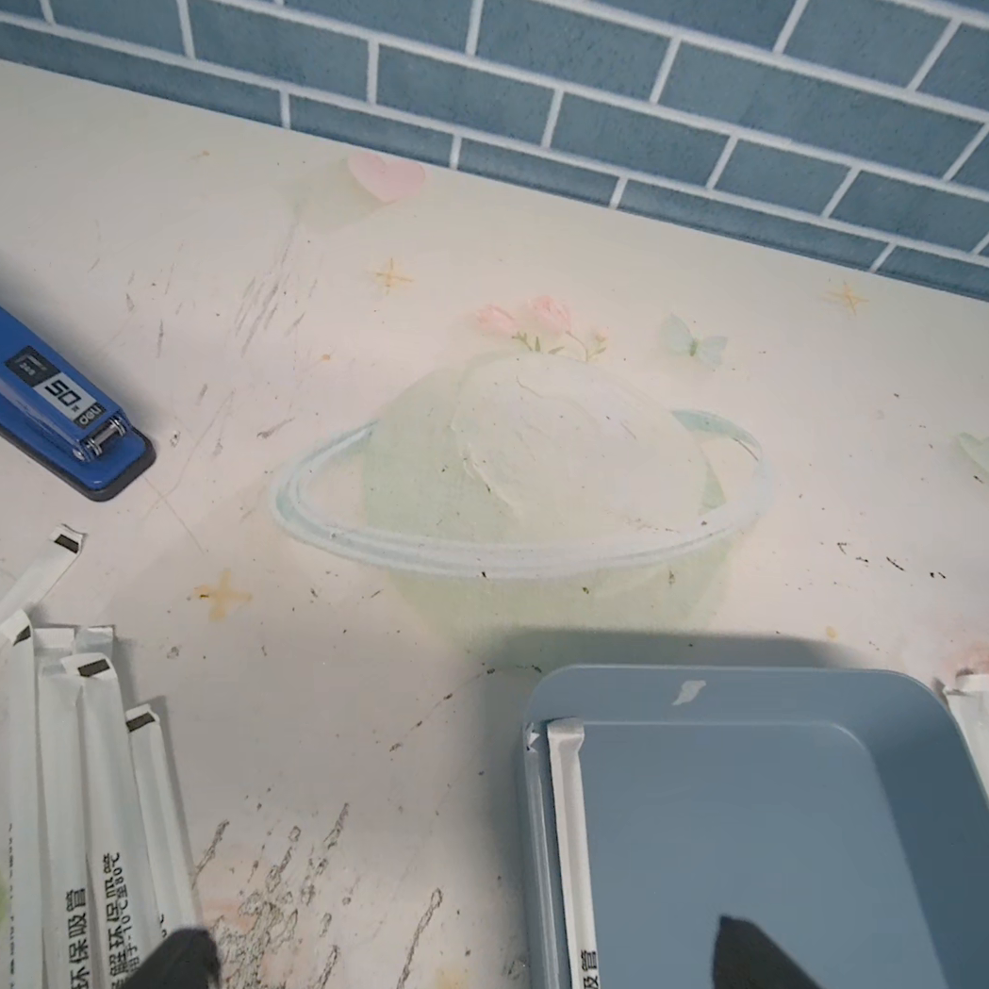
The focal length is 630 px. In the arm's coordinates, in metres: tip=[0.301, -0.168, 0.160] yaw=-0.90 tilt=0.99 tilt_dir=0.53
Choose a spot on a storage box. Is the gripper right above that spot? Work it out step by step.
Storage box: at (703, 677)
Spot straight below the gripper: (374, 941)
Offset right in the picture ~ 0.124 m
Offset up in the picture ~ 0.087 m
Picture right, in the arm's axes = (cos(yaw), sin(yaw)) = (cos(-0.90), sin(-0.90)) = (0.622, -0.783)
Picture up, in the arm's axes = (-sin(yaw), cos(yaw)) = (0.783, 0.622)
Move = offset right * picture right + offset up * picture up = 0.124 * (0.622, -0.783) + 0.087 * (0.783, 0.622) = (0.145, -0.043) m
Goal = tip + move = (0.301, -0.168) + (0.145, -0.043) = (0.446, -0.211) m
Distance to move = sqrt(0.145**2 + (-0.043)**2) = 0.151 m
Lined up (within 0.02 m)? 0.151 >= 0.02, so no
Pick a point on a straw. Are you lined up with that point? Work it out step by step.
Straw: at (571, 851)
Spot straight below the gripper: (374, 941)
Offset right in the picture ~ 0.072 m
Offset up in the picture ~ 0.028 m
Picture right, in the arm's axes = (cos(yaw), sin(yaw)) = (cos(-0.90), sin(-0.90)) = (0.622, -0.783)
Picture up, in the arm's axes = (-sin(yaw), cos(yaw)) = (0.783, 0.622)
Move = offset right * picture right + offset up * picture up = 0.072 * (0.622, -0.783) + 0.028 * (0.783, 0.622) = (0.067, -0.039) m
Goal = tip + move = (0.301, -0.168) + (0.067, -0.039) = (0.368, -0.207) m
Distance to move = sqrt(0.067**2 + (-0.039)**2) = 0.078 m
Lined up (within 0.02 m)? 0.078 >= 0.02, so no
